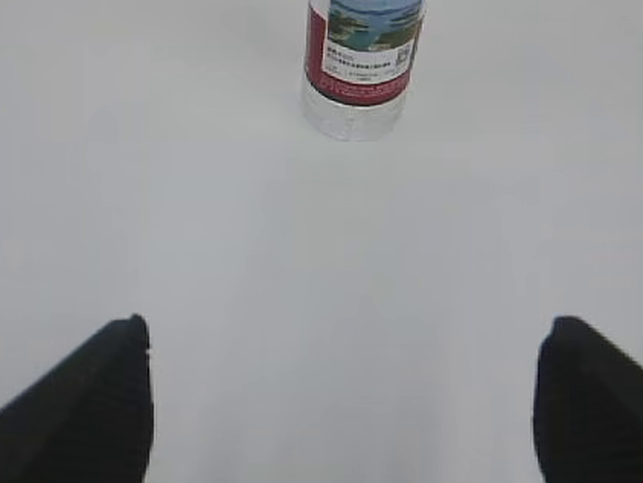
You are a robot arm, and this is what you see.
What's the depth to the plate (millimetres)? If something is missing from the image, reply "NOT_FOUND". NOT_FOUND
How far is the surface at (x=573, y=32) from where the picture was taken (millimetres)? ~510 mm
Find a bottle and give the pixel. If something is missing from the image, reply "NOT_FOUND". (x=374, y=2)
